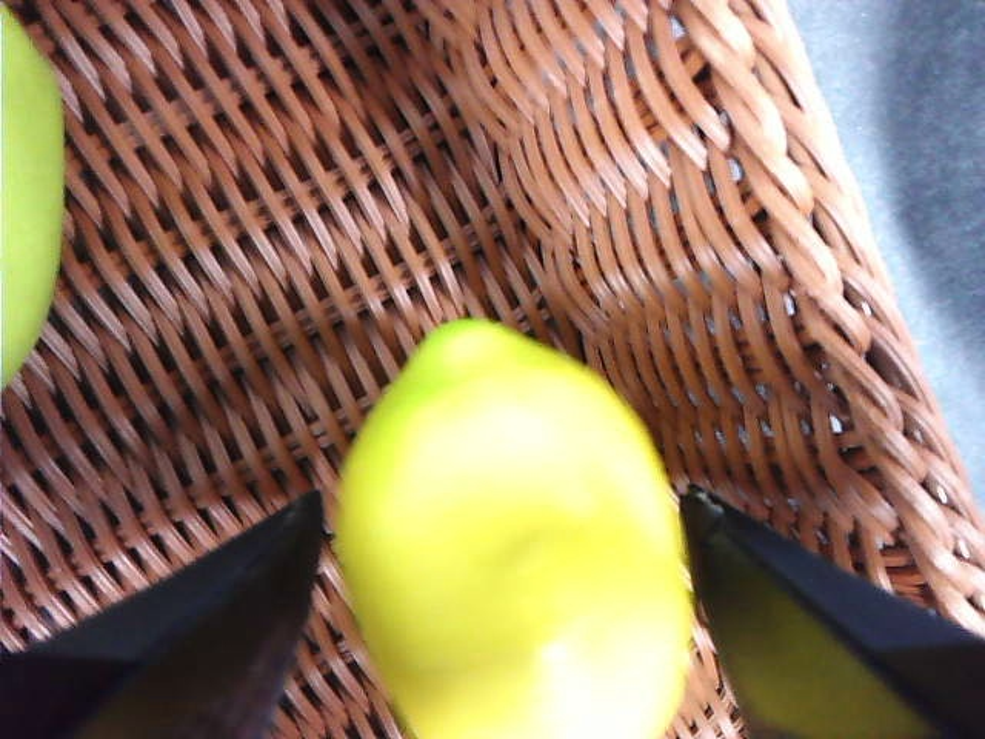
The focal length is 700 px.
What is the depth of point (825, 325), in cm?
10.8
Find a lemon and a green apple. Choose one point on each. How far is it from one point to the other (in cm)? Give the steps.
Lemon: pixel (514, 538), depth ≈ 9.7 cm
Green apple: pixel (23, 200), depth ≈ 9.3 cm
Difference in the image plane ≈ 8.0 cm
Depth difference = 9.7 - 9.3 = 0.4 cm
Distance = sqrt(difference in the image plane^2 + depth difference^2) = sqrt(8.0^2 + 0.4^2) = 8.0 cm
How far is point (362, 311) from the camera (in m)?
0.147
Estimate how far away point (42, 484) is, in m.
0.139
